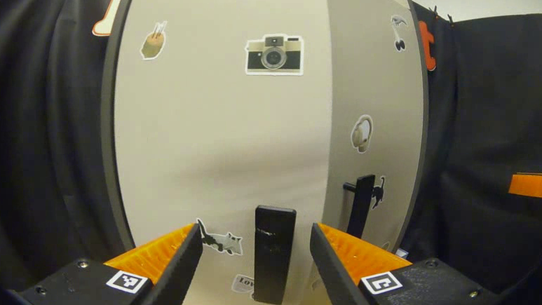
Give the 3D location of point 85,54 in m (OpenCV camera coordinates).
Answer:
(-0.568, -0.321, 0.444)

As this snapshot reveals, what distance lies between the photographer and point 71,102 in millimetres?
469

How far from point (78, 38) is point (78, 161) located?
0.453 m

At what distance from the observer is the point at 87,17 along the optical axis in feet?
1.320

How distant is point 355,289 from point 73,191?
80.5cm

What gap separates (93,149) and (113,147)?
44.4 cm

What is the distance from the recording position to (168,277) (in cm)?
7.9

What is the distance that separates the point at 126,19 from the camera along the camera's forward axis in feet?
0.673

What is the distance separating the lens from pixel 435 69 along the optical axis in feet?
2.465

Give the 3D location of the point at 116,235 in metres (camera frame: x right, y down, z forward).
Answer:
(-0.538, 0.360, 0.615)

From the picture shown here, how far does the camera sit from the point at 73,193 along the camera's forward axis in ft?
1.679

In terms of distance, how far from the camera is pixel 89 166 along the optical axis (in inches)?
21.12

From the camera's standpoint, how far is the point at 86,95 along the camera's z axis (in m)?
0.484

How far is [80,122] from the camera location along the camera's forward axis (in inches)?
19.57

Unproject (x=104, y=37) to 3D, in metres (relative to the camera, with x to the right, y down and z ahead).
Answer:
(-0.506, -0.380, 0.452)
